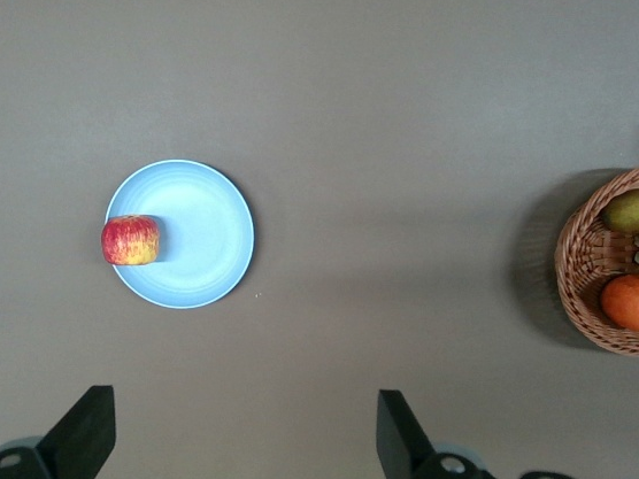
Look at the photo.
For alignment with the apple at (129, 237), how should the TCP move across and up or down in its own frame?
16.9 centimetres to the left, 4.1 centimetres up
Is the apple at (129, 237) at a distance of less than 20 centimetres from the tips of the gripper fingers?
no
